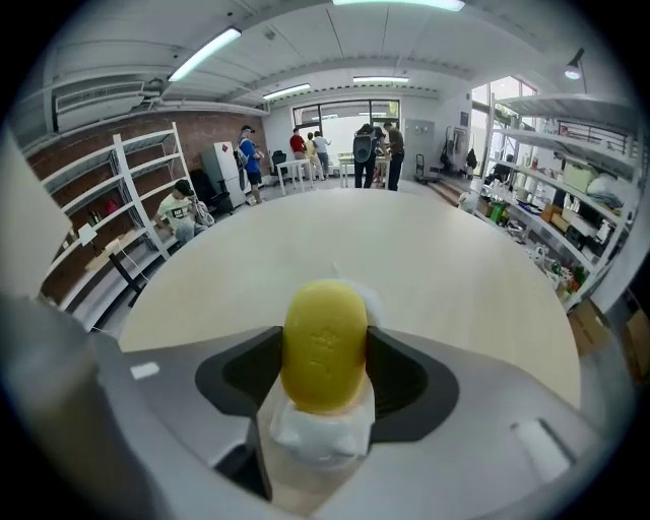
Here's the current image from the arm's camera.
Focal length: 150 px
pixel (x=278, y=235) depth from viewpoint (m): 0.40
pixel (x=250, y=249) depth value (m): 0.36
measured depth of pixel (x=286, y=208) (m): 0.56
